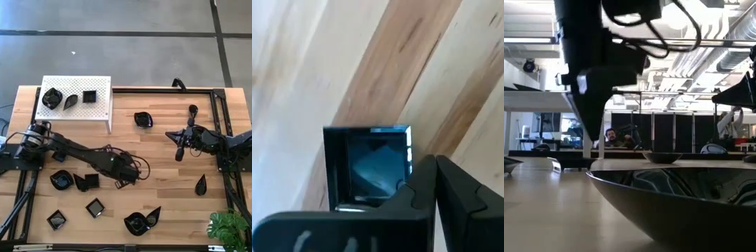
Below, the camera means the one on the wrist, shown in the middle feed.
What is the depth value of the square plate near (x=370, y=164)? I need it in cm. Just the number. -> 15.5
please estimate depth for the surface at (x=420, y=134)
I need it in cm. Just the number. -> 14.8
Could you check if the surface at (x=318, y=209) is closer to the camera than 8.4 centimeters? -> no
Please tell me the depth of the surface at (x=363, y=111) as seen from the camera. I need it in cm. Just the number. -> 16.4
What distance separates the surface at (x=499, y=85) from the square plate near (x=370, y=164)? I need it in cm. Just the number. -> 9.7
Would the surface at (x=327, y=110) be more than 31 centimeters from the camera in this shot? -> no
